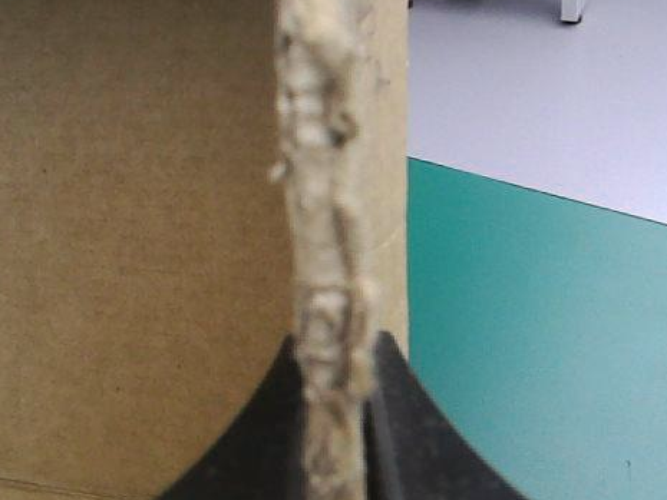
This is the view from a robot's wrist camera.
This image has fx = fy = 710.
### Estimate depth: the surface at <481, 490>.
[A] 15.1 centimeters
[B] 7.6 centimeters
B

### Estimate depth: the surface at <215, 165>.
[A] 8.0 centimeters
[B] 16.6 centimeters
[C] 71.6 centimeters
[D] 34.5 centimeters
B

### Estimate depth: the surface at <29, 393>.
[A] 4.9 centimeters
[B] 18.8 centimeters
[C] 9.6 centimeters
B

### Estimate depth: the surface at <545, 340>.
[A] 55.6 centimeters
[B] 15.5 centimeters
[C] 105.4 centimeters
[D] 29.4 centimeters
A

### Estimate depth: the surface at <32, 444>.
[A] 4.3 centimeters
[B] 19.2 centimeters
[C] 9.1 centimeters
B

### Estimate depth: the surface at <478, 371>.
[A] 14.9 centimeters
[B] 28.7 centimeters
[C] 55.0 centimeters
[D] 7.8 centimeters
C

